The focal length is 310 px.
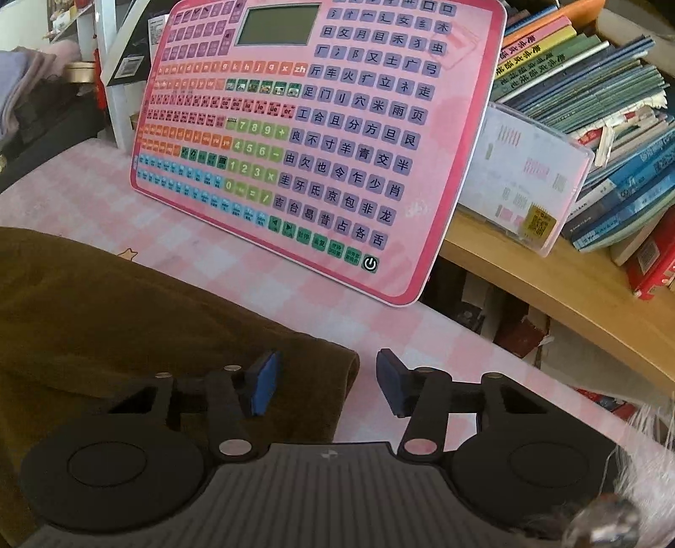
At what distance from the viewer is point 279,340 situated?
0.481ft

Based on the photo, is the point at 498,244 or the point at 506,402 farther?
the point at 498,244

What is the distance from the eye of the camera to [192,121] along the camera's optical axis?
0.225 meters

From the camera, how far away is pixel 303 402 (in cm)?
13.2

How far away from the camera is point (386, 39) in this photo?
0.148 meters

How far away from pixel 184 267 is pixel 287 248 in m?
0.077

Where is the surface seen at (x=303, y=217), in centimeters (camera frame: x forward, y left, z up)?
(20.4, 1.5, 4.2)

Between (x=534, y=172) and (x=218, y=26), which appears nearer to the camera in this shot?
(x=534, y=172)

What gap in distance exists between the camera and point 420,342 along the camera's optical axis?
0.587 feet

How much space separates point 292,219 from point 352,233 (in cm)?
4.4

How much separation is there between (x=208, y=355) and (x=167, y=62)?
28.1cm

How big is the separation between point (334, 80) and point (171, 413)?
19.5 centimetres

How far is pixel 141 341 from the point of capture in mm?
140

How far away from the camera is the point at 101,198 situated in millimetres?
278

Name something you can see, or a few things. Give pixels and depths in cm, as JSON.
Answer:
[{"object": "pink toy keyboard", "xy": [312, 127], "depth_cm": 18.5}]

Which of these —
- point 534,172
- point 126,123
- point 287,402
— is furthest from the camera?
point 126,123

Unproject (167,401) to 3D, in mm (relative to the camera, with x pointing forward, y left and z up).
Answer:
(70, 41, -31)

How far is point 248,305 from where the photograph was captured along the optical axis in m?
0.192
